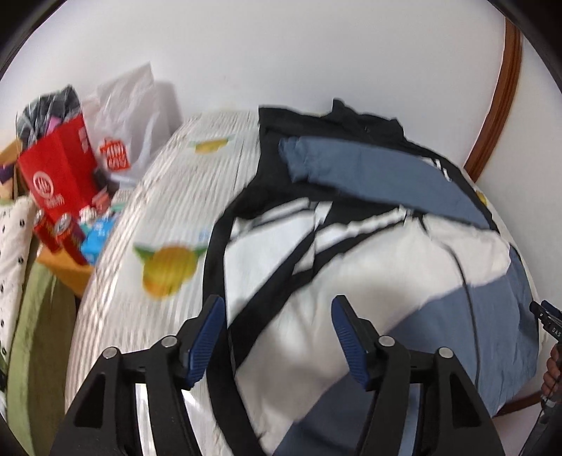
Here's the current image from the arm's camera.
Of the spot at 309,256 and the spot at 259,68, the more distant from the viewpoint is the spot at 259,68.
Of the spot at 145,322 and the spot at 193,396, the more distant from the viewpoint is the spot at 145,322.
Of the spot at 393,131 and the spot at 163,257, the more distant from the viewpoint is the spot at 393,131.
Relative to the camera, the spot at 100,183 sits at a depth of 41.9 centimetres.
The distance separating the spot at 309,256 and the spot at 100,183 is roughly 57.6 centimetres.
